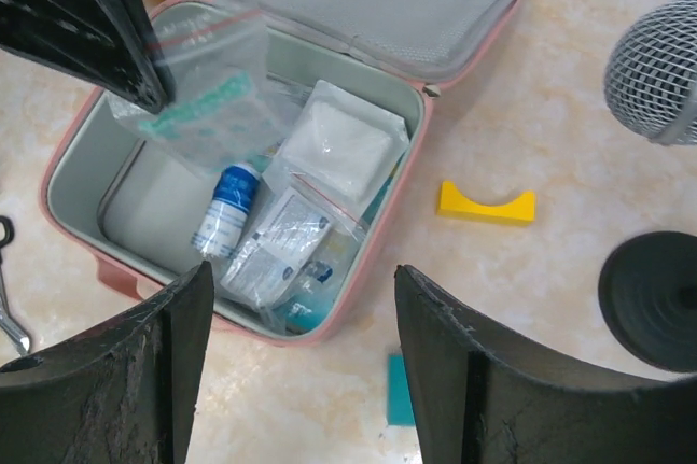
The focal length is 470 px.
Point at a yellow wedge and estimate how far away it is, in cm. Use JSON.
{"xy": [486, 205], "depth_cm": 40.5}
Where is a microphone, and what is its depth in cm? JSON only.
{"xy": [688, 66], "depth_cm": 14.8}
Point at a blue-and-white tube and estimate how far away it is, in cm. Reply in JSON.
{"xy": [224, 207], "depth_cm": 38.3}
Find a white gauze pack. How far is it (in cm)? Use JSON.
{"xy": [338, 149], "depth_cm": 38.7}
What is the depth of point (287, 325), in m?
0.374
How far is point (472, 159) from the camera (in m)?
0.417
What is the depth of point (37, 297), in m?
0.420
